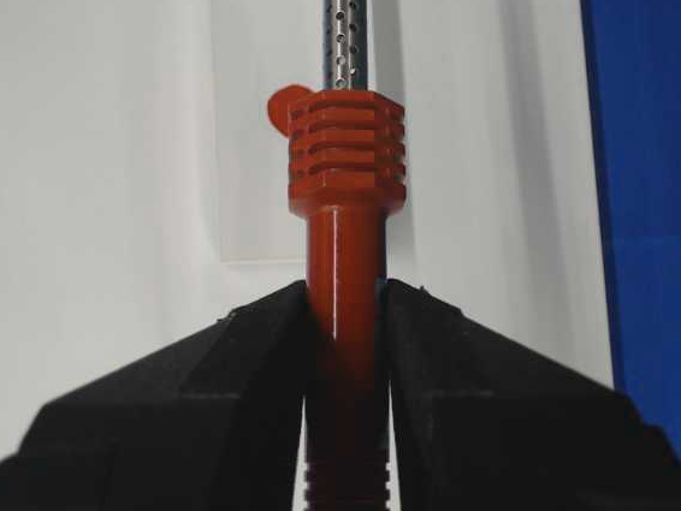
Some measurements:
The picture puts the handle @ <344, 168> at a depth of 15 centimetres.
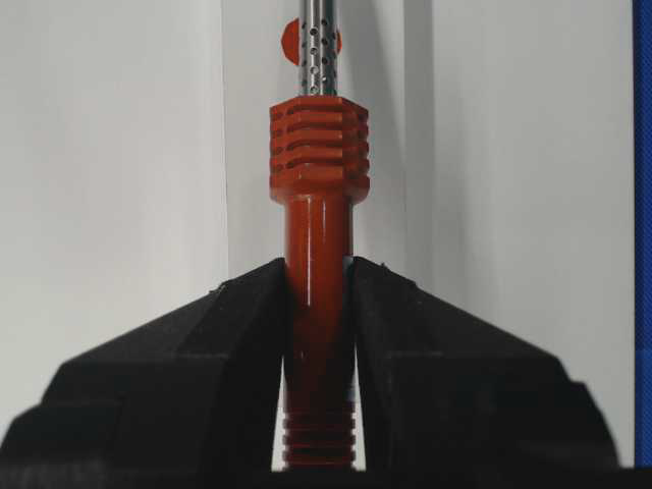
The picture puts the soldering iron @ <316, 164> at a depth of 15 centimetres.
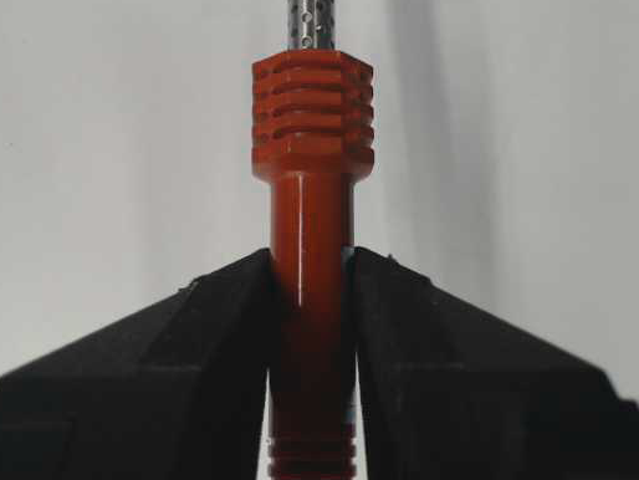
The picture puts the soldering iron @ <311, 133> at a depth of 15 centimetres.
